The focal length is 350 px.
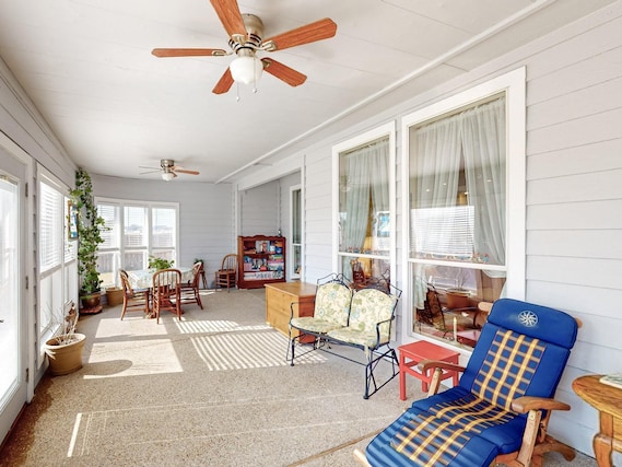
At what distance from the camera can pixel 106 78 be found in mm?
3011

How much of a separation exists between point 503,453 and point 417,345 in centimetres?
149

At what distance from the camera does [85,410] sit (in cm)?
292

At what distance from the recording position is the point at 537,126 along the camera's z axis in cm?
242

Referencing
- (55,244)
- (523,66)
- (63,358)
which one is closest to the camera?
(523,66)

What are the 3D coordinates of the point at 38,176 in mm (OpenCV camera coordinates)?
(-2724, -570, 3635)

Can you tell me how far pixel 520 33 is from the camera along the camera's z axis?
2.33 meters

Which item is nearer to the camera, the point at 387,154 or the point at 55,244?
the point at 387,154

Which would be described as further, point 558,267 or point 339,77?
point 339,77

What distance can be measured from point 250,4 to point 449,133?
198 cm

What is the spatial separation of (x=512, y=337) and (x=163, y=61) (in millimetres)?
3185

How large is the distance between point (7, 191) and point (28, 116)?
1.09m

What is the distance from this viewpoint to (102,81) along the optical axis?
3.07 metres

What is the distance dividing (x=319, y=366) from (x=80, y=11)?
3.49m

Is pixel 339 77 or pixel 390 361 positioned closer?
pixel 339 77

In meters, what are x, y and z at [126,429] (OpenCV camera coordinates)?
(-1.35, 1.43, 2.63)

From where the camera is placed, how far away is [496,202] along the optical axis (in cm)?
274

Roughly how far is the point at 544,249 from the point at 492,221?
0.47 metres

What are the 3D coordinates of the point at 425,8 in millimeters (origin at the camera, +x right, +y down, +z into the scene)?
(686, -1340, 2072)

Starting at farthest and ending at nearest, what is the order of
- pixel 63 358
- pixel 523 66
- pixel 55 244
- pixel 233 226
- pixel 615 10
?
pixel 233 226 → pixel 55 244 → pixel 63 358 → pixel 523 66 → pixel 615 10

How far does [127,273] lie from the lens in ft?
20.7

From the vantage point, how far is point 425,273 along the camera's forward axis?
341cm

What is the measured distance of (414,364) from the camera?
10.2 feet
